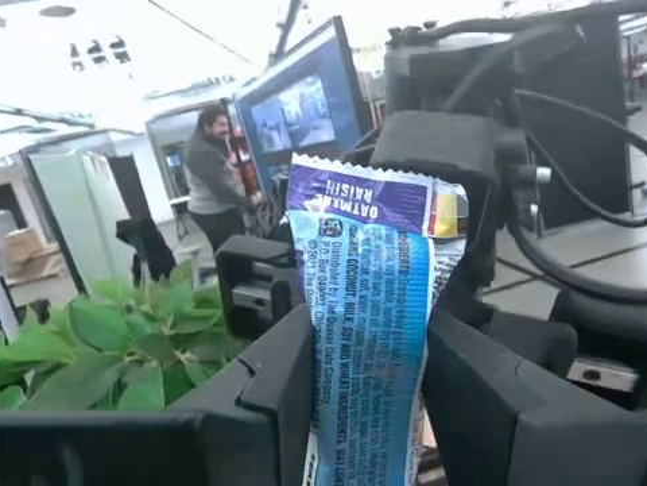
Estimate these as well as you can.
- depth at the point at x=245, y=46: 446 cm
- the point at x=353, y=342 z-depth: 9 cm
- spatial distance the point at x=27, y=442 to the point at x=488, y=95: 22 cm
- z offset the point at x=135, y=56 from the point at x=488, y=95: 430 cm
